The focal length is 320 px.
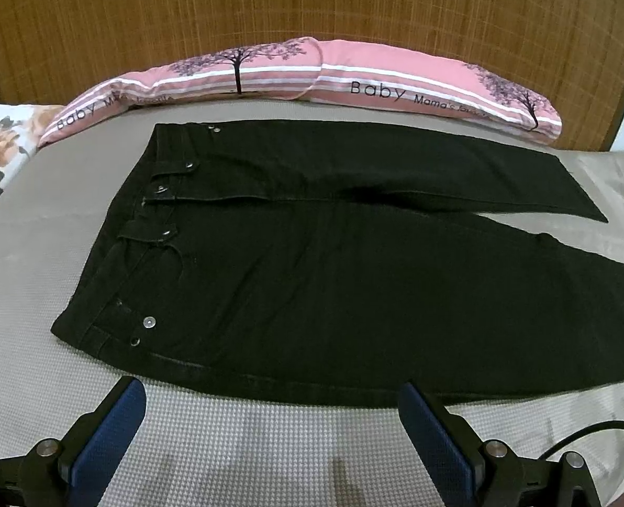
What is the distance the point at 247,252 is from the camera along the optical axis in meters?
0.273

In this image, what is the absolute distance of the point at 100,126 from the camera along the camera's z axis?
491 mm

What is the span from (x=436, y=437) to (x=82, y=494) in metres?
0.100

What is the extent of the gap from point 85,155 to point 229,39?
1.333ft

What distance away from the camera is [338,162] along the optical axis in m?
0.379

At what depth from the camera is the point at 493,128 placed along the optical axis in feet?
1.792

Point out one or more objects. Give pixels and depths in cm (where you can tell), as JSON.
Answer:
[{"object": "pink bolster pillow", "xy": [322, 75], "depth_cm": 48.2}, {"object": "woven headboard", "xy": [296, 2]}, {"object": "bed", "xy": [8, 368], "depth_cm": 17.8}]

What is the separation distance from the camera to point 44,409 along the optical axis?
0.164m

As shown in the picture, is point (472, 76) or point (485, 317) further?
point (472, 76)

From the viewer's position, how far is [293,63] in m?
0.480

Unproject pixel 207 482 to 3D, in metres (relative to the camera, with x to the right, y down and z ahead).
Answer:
(-0.062, 0.141, 0.155)

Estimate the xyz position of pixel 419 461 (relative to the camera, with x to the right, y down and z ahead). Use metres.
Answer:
(0.077, 0.135, 0.175)

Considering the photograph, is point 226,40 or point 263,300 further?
point 226,40

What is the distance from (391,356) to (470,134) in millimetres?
479

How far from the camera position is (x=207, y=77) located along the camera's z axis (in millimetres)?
478

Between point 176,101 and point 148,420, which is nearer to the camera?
point 148,420

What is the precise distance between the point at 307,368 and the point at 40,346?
0.236m

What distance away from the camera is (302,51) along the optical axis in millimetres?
485
